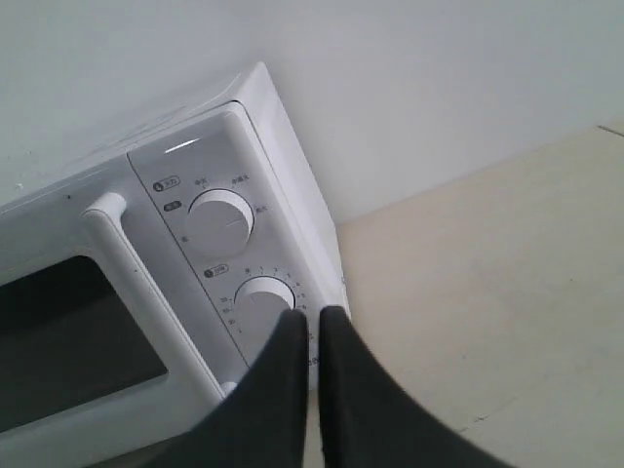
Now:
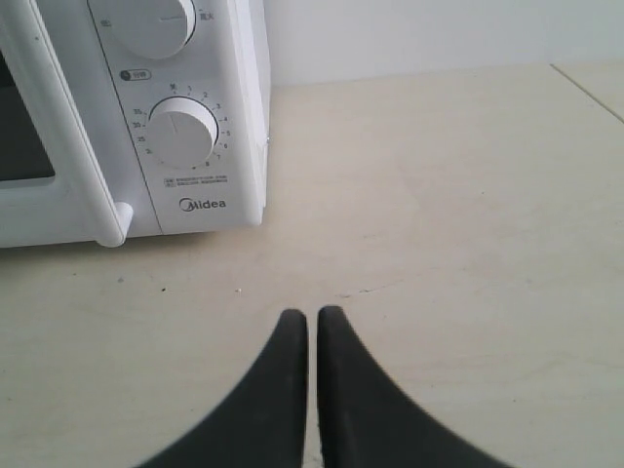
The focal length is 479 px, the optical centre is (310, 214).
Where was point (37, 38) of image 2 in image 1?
[136, 270]
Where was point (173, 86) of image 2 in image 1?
[247, 270]
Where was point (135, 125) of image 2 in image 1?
[224, 311]
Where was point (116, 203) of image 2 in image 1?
[222, 383]
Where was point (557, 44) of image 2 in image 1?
[595, 107]
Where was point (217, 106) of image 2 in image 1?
[288, 276]
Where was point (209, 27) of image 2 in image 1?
[265, 216]
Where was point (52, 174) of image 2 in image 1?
[165, 371]
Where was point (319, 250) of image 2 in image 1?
[420, 381]
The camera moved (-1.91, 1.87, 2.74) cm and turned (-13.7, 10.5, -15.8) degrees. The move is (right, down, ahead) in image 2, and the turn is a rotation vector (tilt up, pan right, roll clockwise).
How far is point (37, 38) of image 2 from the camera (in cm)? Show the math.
In image 1: (136, 270)
Lens distortion: small
With the camera's turn undone = (136, 270) rotated by (13.7, -10.5, 15.8) degrees = (32, 88)
Disparity in y = 88 − 38 = 50 px
Pixels from centre = 88 − 214 = -126 px
Depth = (focal length × move down − pixels from centre × move ahead) ÷ disparity = (479 × 1.87 − (-126) × 2.74) ÷ 50 = (895.73 − (-345.24)) ÷ 50 = 1240.97 ÷ 50 = 24.8 cm
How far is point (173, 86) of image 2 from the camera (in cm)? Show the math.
In image 1: (247, 270)
Lens distortion: small
With the camera's turn undone = (247, 270) rotated by (13.7, -10.5, 15.8) degrees = (157, 123)
Disparity in y = 123 − 86 = 37 px
Pixels from centre = 123 − 214 = -91 px
Depth = (focal length × move down − pixels from centre × move ahead) ÷ disparity = (479 × 1.87 − (-91) × 2.74) ÷ 37 = (895.73 − (-249.34)) ÷ 37 = 1145.07 ÷ 37 = 30.9 cm
